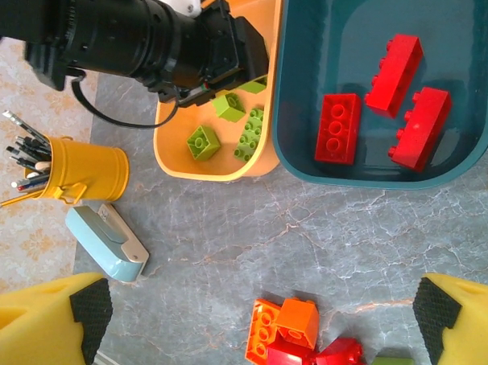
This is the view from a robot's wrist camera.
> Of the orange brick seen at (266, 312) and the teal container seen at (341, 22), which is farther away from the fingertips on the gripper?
teal container
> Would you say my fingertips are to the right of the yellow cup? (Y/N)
Y.
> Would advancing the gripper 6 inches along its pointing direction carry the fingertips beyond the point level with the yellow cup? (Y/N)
N.
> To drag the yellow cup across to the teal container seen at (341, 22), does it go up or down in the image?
up
